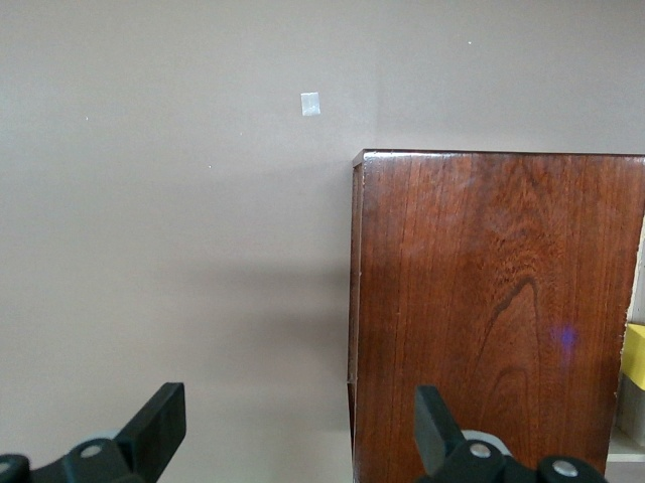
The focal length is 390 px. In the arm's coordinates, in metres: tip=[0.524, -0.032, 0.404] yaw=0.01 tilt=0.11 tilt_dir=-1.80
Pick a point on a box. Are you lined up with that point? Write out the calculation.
Box: pixel (494, 302)
Going straight down, the gripper lands at: (325, 235)
Gap right in the image ≈ 0.163 m
Gap up in the image ≈ -0.032 m
Image right, in the arm's axes = (cos(yaw), sin(yaw)) = (cos(0.01), sin(0.01)) = (1.000, 0.010)
Image up, in the arm's axes = (-sin(yaw), cos(yaw)) = (-0.010, 1.000)
Move = gap right · image right + gap up · image up = 0.163 · (1.000, 0.010) + (-0.032) · (-0.010, 1.000) = (0.163, -0.030) m
Goal = tip + move = (0.524, -0.032) + (0.163, -0.030) = (0.687, -0.062) m
Distance to move = √(0.163² + (-0.030)²) = 0.166 m
Lined up (within 0.02 m)? 0.166 ≥ 0.02, so no
